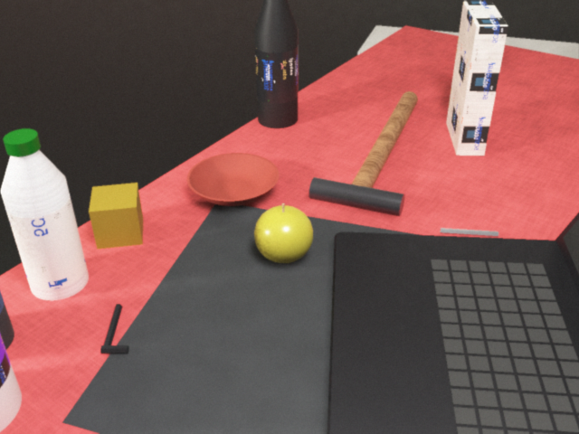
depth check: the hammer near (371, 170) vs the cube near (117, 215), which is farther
The hammer sits farther back.

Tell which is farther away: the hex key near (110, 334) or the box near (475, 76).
The box, it's more distant.

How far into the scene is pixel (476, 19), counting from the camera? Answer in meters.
Approximately 0.810 m.

